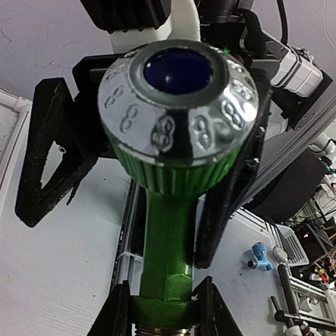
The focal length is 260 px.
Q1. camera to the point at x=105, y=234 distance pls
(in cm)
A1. 44.4

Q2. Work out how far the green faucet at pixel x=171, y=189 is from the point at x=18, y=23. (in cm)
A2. 61.1

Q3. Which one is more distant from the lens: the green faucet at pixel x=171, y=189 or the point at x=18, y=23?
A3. point at x=18, y=23

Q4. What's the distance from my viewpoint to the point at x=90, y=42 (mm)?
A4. 498

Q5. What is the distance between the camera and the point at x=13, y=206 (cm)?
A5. 36.0

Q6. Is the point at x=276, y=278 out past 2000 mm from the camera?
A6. no

